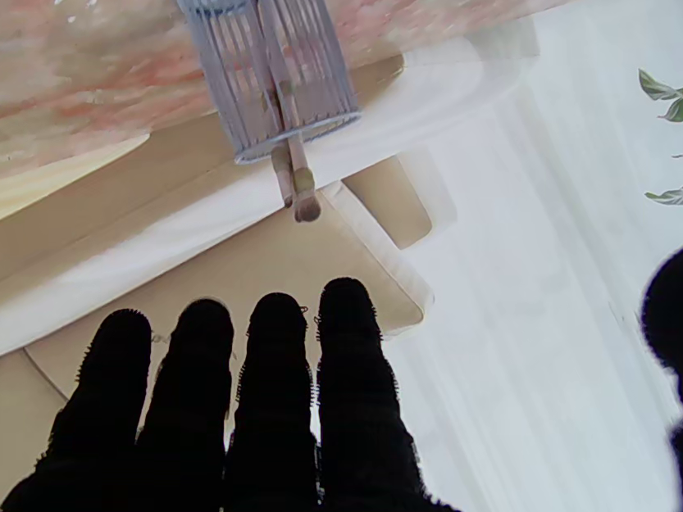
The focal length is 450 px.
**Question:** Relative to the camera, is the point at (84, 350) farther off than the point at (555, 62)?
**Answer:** No

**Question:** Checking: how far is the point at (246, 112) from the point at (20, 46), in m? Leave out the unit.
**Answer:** 0.131

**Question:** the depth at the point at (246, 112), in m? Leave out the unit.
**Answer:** 0.242

